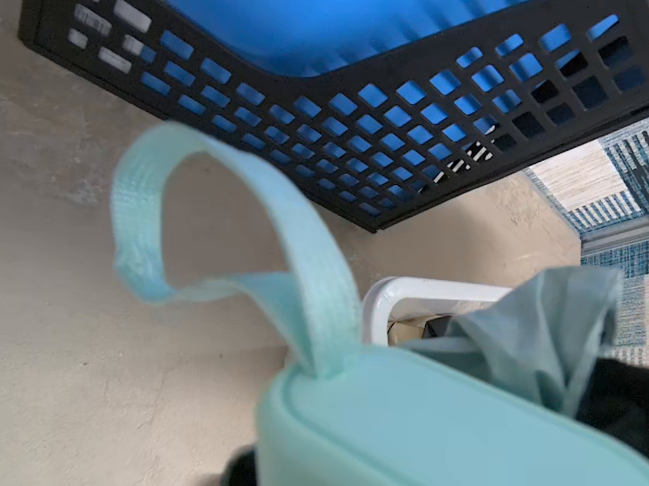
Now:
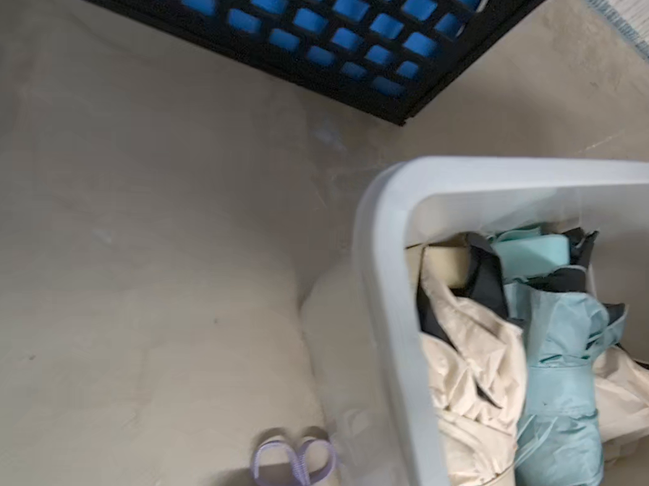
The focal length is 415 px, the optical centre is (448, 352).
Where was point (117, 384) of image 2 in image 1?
[141, 393]
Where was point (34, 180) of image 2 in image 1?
[114, 238]
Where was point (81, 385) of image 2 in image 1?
[116, 390]
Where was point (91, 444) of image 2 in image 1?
[113, 437]
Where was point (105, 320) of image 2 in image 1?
[142, 344]
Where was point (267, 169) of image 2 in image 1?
[274, 251]
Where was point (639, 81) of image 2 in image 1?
[548, 223]
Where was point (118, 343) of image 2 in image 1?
[148, 362]
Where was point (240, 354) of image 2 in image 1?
[234, 384]
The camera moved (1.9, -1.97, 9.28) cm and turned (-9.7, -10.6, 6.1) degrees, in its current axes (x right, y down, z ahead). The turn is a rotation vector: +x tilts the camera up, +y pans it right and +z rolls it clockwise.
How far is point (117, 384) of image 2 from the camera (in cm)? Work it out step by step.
Match in image 1: (141, 393)
Lens distortion: small
Without the rotation = (141, 393) rotated by (9.7, 10.6, -6.1) degrees = (250, 347)
Shift in x = 250 - 117 = 133 px
Pixels from centre = 250 - 448 = -198 px
Depth = (focal length × move right - pixels from centre × move ahead) / shift = (415 × 1.9 - (-198) × 9.28) / 133 = (788.5 - (-1837.44)) / 133 = 2625.94 / 133 = 19.7 cm
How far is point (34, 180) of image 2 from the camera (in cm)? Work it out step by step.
Match in image 1: (114, 238)
Lens distortion: small, but non-square pixels can throw off triangulation
Depth by eye ≈ 18.4 cm
